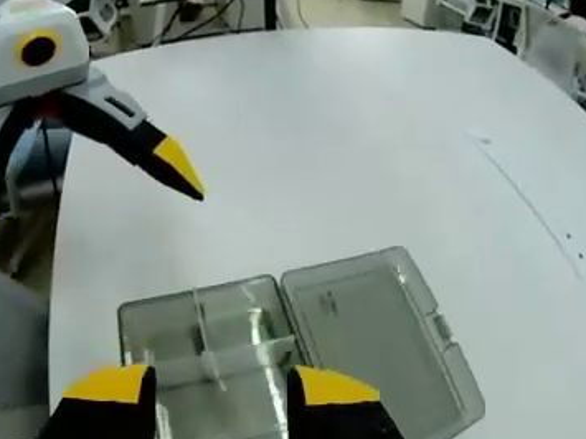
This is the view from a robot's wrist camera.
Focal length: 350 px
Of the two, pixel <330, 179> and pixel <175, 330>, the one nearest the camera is pixel <175, 330>.
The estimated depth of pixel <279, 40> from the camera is 67.3 cm.
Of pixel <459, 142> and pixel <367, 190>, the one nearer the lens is pixel <367, 190>.
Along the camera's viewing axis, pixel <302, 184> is 37.7 cm out.
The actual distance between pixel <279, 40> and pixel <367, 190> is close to 46.5 cm.
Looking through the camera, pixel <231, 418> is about 21.5 cm away.
